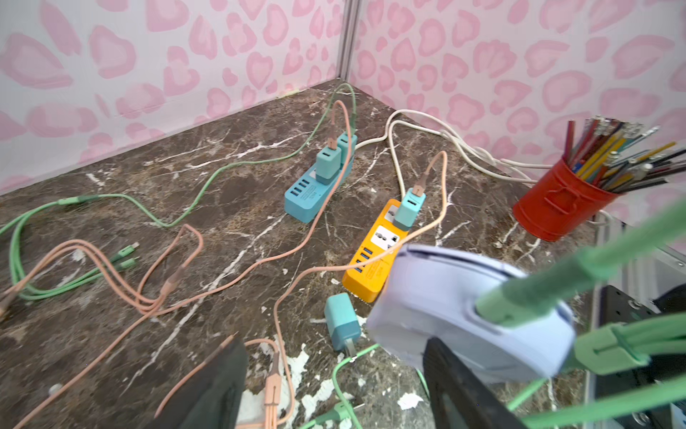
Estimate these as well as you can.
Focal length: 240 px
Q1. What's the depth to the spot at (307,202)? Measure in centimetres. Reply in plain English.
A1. The distance from the camera to the spot at (307,202) is 36.4 cm.

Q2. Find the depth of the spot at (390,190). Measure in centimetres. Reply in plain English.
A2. Measured from the camera, the spot at (390,190) is 45.5 cm away.

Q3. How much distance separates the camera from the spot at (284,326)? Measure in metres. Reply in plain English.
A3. The distance from the camera to the spot at (284,326) is 0.282 m.

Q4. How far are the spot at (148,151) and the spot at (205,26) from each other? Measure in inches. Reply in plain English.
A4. The direct distance between the spot at (148,151) and the spot at (205,26) works out to 9.3 in.

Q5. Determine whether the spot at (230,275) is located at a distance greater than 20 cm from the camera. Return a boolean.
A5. true

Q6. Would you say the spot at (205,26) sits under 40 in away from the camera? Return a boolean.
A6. true

